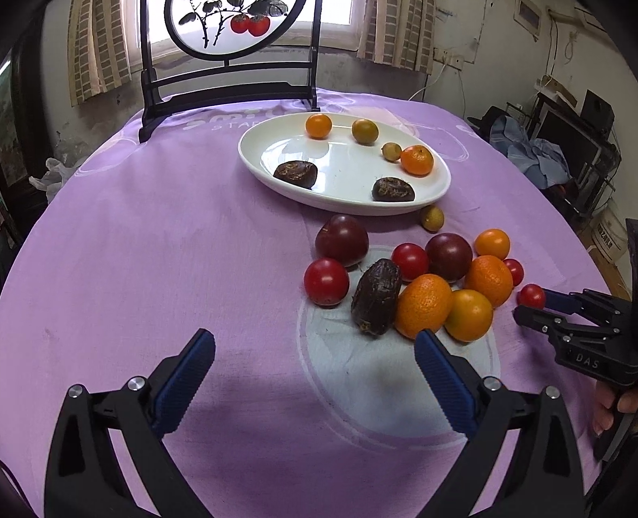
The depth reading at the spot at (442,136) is 41.7 cm.
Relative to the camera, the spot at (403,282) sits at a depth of 18.6 cm.
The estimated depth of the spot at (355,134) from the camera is 32.9 cm.
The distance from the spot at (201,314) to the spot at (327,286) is 8.9 cm.
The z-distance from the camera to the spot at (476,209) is 27.3 cm.
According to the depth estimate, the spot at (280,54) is 78.3 cm from the camera.
